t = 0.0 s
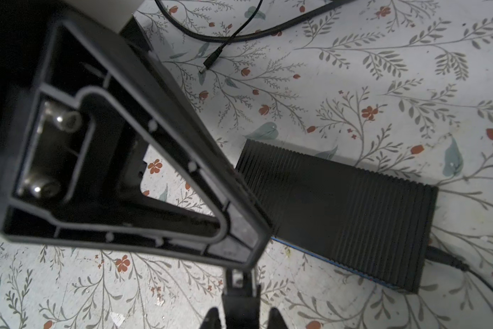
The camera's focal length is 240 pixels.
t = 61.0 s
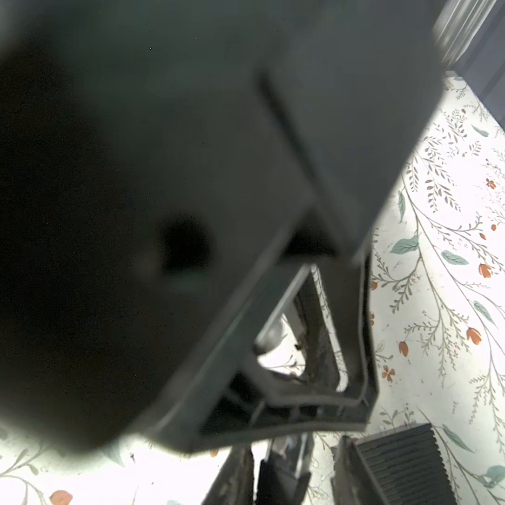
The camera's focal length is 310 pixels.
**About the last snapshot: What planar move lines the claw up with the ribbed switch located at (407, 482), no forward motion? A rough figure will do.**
7 centimeters right and 11 centimeters down

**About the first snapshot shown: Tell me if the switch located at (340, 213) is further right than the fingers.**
Yes

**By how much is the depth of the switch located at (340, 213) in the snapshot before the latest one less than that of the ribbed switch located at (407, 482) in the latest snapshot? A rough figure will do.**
3 centimeters

